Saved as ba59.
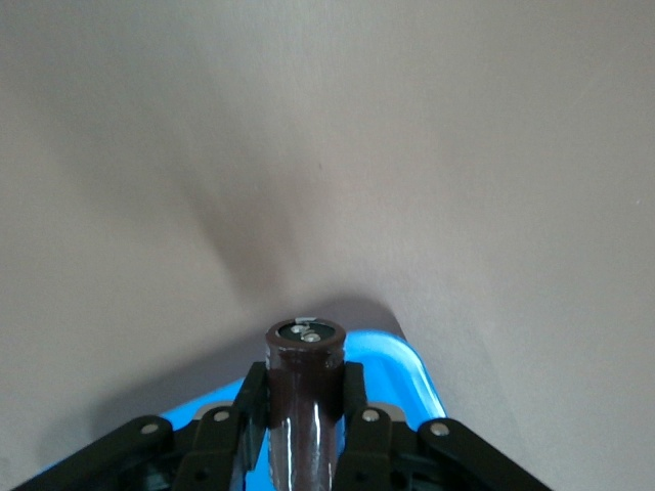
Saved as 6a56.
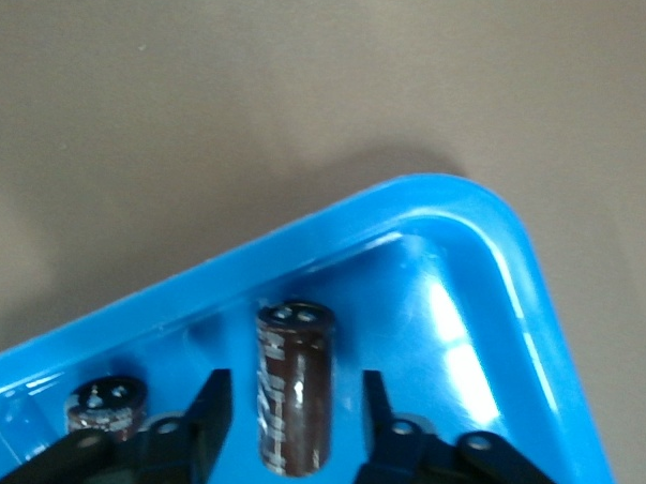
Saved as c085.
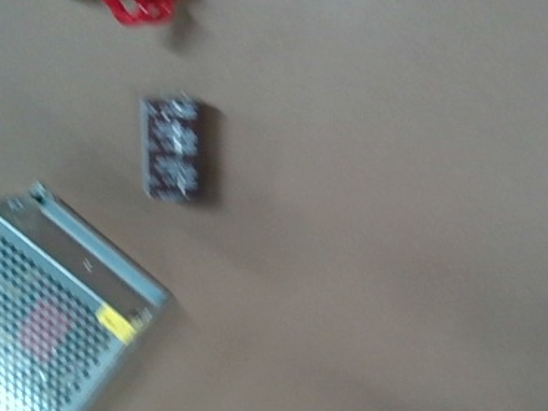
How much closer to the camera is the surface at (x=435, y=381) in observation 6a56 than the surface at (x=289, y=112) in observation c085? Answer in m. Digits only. 0.111
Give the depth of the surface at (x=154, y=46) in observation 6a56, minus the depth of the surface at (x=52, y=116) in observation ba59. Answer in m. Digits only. -0.066
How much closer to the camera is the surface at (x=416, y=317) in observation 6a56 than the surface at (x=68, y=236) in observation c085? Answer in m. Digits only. 0.148
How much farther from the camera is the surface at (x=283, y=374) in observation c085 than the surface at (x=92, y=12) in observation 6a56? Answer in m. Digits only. 0.161
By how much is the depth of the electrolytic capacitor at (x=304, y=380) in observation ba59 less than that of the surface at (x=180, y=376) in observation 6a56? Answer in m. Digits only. 0.043
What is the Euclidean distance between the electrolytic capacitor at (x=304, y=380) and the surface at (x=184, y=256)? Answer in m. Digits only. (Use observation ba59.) 0.138
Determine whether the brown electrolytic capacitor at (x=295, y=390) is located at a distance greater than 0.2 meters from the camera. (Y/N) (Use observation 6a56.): N.
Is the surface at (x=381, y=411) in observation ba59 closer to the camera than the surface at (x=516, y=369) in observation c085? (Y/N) Y.
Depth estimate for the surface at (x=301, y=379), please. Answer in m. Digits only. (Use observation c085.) 0.311
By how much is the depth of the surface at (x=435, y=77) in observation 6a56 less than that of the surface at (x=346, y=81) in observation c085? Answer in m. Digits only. 0.124
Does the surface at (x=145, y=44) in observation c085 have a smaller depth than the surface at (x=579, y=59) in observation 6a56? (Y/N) N.
